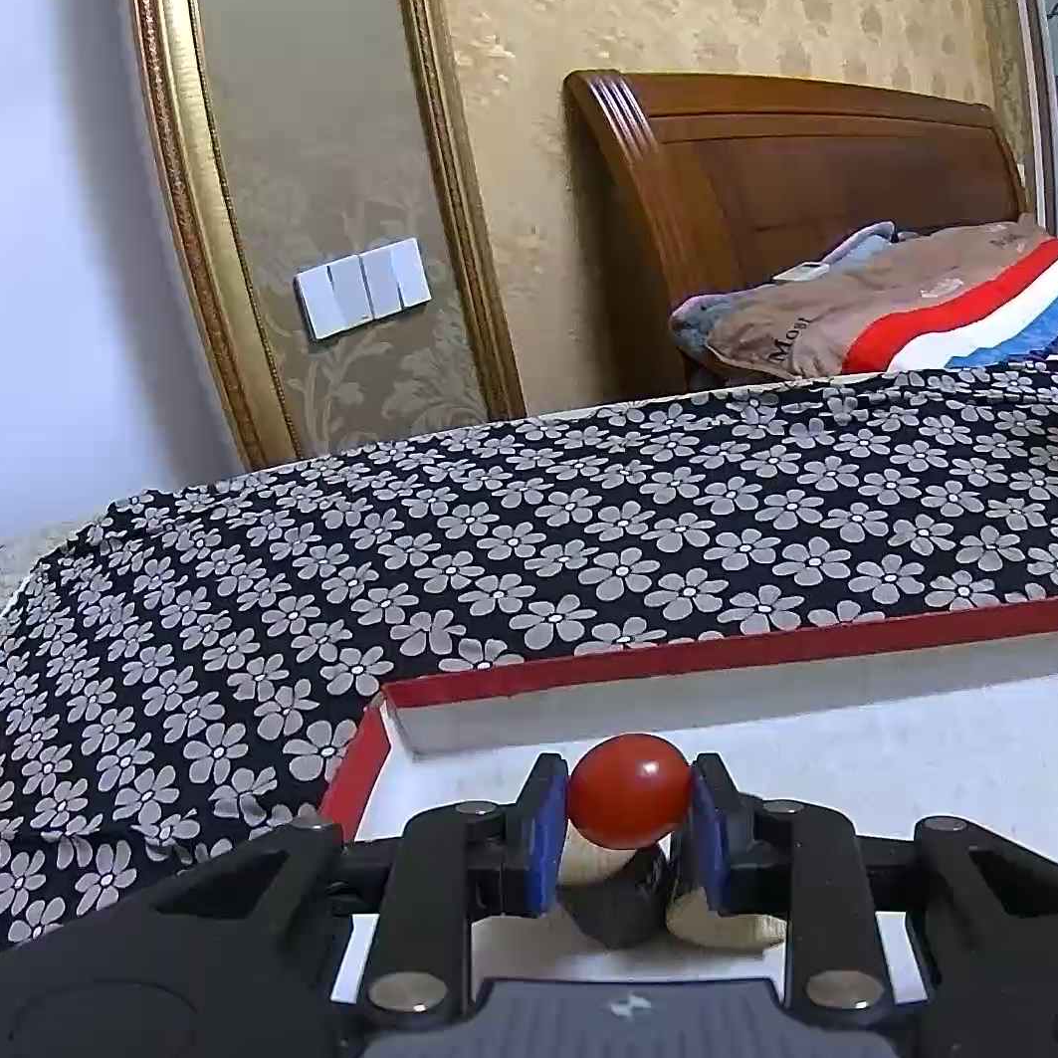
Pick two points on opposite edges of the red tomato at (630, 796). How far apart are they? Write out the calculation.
Physical span ≈ 2.3 cm
Edge pixels: (630, 734), (630, 850)
Span in pixels = 850 − 734 = 116 px
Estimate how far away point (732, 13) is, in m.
1.158
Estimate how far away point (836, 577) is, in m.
0.341
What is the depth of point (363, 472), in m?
0.543
